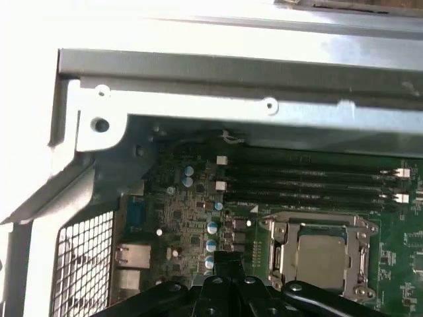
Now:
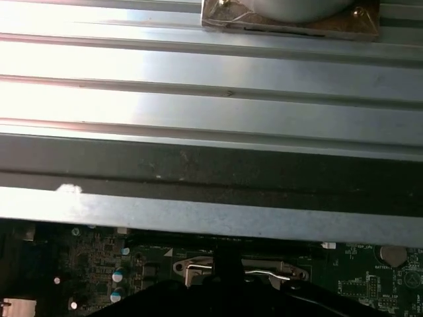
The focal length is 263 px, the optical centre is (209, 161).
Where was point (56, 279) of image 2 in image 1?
[158, 231]
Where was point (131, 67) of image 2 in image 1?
[208, 41]
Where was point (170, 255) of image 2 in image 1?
[256, 211]
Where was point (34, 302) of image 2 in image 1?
[149, 247]
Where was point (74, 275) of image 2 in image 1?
[169, 229]
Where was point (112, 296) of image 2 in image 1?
[208, 247]
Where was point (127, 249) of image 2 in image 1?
[221, 205]
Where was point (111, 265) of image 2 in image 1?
[203, 220]
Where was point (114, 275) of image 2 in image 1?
[209, 228]
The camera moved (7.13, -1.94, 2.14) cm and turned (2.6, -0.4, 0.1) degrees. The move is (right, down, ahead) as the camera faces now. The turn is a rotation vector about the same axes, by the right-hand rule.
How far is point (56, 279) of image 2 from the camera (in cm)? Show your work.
Match in image 1: (158, 231)
Lens distortion: small
Corrected for the turn = (158, 231) rotated by (-2.6, 0.4, -0.1) degrees = (159, 244)
Parallax in x = 159 - 56 = 103 px
Pixels from centre = 159 - 209 = -50 px
Depth = (focal length * move right - pixels from centre * move ahead) / parallax = (263 * 7.13 - (-50) * 2.14) / 103 = (1875.19 - (-107)) / 103 = 1982.19 / 103 = 19.2 cm
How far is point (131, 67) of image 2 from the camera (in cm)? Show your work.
Match in image 1: (208, 41)
Lens distortion: small
Corrected for the turn = (208, 41) rotated by (-2.6, 0.4, -0.1) degrees = (210, 55)
Parallax in x = 210 - 131 = 79 px
Pixels from centre = 210 - 209 = 1 px
Depth = (focal length * move right - pixels from centre * move ahead) / parallax = (263 * 7.13 - 1 * 2.14) / 79 = (1875.19 - 2.14) / 79 = 1873.05 / 79 = 23.7 cm
